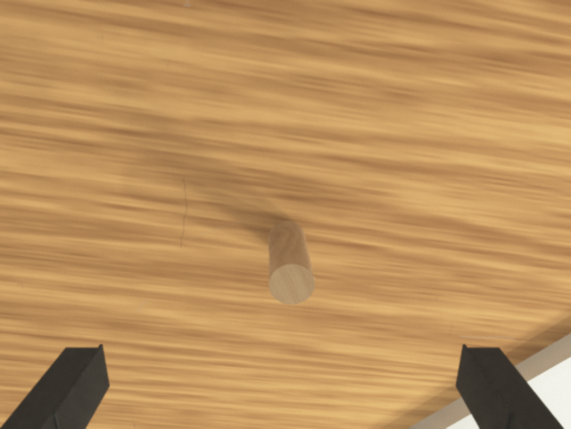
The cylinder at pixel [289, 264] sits 16.8 cm from the camera.
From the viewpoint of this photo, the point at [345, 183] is 20.9 cm away.
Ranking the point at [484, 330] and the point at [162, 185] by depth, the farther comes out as the point at [484, 330].
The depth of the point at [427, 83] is 19.3 cm.
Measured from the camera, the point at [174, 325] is 23.6 cm away.
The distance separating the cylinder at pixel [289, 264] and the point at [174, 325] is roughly 10.6 cm.
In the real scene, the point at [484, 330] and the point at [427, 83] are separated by 15.6 cm, point to point.
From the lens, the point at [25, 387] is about 24.7 cm away.
